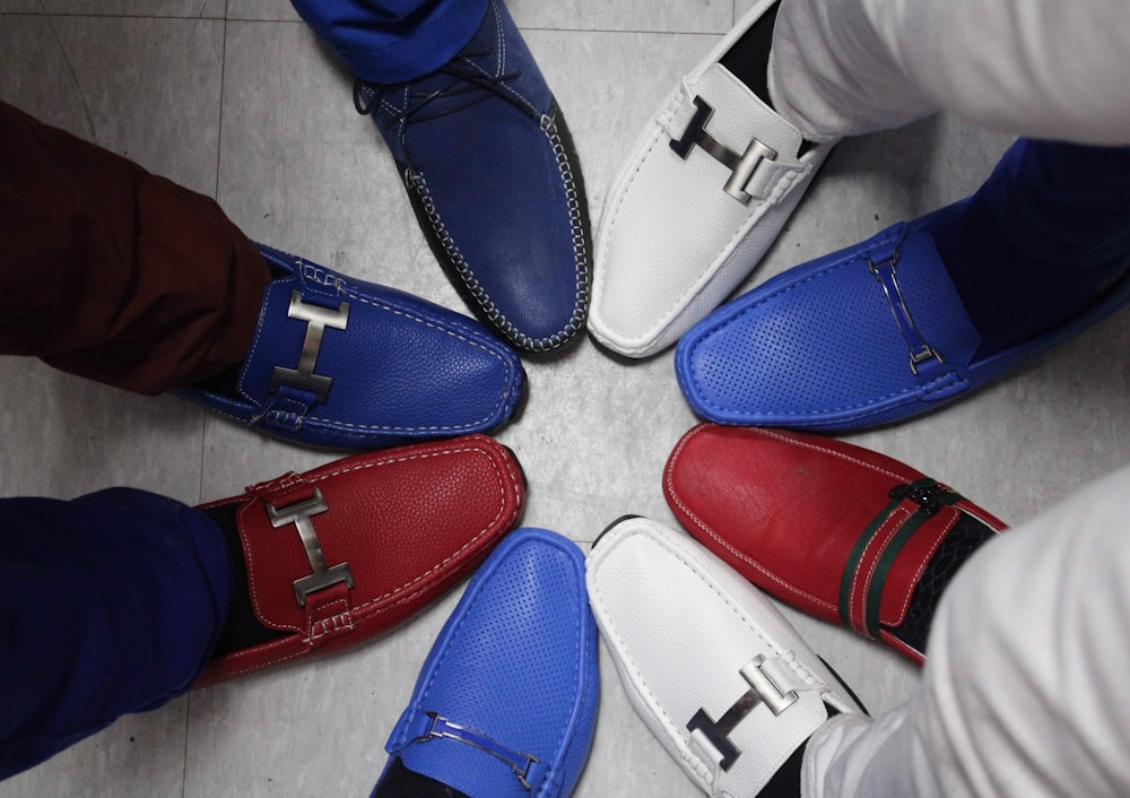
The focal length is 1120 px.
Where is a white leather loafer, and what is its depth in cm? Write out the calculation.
Pixel: (707, 658)
Edges: (606, 531), (798, 787)
Size in pixels = √((798 − 606)² + (787 − 531)²) = 320 px
Real size ≈ 21.4 cm
Depth = focal length × real size / size in pixels = 1120 × 21.4 / 320 = 74.9 cm
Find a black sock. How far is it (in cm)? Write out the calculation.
Pixel: (241, 596)
Edges: (225, 504), (245, 647)
Size in pixels = √((245 − 225)² + (647 − 504)²) = 144 px
Real size ≈ 9.4 cm
Depth = focal length × real size / size in pixels = 1120 × 9.4 / 144 = 73.1 cm
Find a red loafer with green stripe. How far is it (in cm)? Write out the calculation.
Pixel: (826, 526)
Edges: (667, 465), (952, 577)
Size in pixels = √((952 − 667)² + (577 − 465)²) = 306 px
Real size ≈ 20.7 cm
Depth = focal length × real size / size in pixels = 1120 × 20.7 / 306 = 75.8 cm
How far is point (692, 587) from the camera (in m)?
0.763
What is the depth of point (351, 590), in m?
0.753
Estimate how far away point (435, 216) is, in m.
0.768
